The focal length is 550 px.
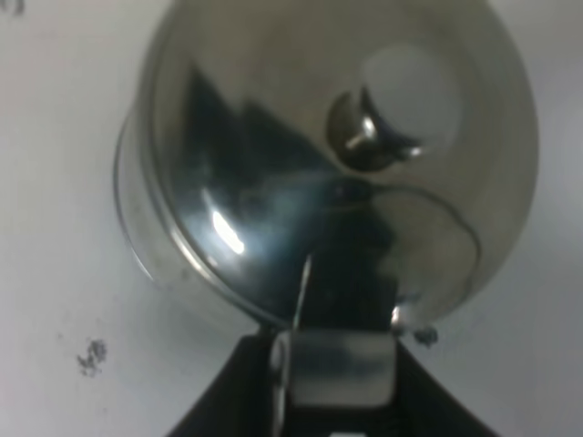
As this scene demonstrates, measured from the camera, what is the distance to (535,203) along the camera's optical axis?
0.208 meters

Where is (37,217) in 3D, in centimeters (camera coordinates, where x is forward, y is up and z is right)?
(16.7, 0.1, -7.6)

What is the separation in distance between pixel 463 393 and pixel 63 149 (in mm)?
157

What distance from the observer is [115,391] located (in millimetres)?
169

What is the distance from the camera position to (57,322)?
16.7 centimetres

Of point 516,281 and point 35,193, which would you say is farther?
point 516,281

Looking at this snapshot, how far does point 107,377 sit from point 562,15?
212 mm

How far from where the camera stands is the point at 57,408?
165mm

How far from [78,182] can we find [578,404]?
0.194 m

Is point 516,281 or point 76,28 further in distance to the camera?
point 516,281

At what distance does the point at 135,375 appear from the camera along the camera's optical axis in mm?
171

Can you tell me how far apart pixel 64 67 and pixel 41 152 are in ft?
0.090

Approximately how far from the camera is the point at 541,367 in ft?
0.668

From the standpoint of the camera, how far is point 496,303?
201 millimetres

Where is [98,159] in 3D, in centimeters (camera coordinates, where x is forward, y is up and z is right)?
(17.2, 1.9, -6.0)

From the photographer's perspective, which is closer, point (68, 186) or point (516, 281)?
point (68, 186)

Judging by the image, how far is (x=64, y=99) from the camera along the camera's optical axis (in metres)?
0.171

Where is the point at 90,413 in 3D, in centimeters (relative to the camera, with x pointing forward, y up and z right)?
(16.7, -5.8, -6.0)

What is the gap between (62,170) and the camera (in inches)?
6.69

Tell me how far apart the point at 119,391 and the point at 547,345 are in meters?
0.152
